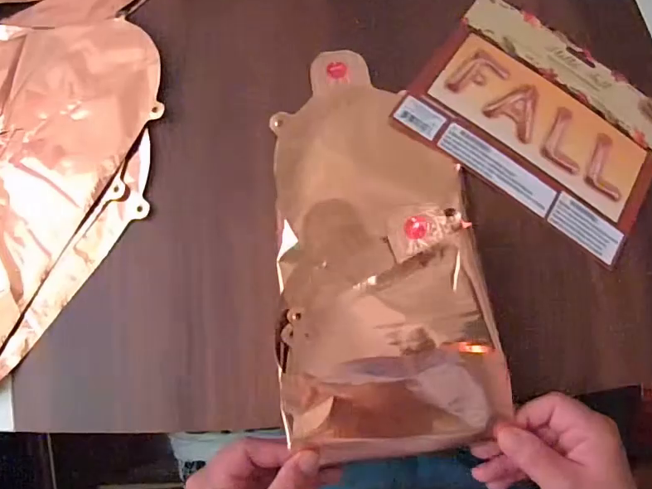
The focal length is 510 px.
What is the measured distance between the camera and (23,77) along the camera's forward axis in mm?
385

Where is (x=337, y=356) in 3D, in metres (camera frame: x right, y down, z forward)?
(0.007, 0.069, 0.308)

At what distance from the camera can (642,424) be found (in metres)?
0.606

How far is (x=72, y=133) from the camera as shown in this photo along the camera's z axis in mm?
366

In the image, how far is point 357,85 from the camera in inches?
14.20

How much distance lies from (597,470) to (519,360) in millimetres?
92

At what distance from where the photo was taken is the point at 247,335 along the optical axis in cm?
32.8

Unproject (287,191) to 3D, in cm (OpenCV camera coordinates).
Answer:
(-2.6, -3.6, 34.6)

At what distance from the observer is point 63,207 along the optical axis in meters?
0.353

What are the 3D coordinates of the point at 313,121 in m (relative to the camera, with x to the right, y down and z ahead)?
(-0.009, -0.088, 0.356)

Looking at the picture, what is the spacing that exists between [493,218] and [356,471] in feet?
0.836

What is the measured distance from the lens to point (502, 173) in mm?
341

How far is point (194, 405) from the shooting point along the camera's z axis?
12.55 inches

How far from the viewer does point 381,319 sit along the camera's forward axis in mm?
311
